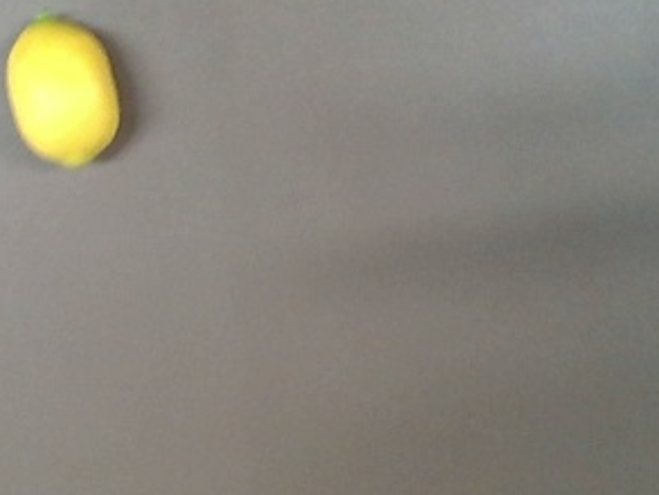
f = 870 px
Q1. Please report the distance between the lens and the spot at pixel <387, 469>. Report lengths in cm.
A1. 59.8 centimetres

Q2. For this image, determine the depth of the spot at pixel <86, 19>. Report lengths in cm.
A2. 52.3 centimetres

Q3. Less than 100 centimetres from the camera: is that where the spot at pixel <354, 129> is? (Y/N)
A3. Y

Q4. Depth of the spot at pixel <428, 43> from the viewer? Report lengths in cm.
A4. 55.3 centimetres

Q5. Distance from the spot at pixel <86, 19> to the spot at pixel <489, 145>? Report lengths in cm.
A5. 26.5 centimetres

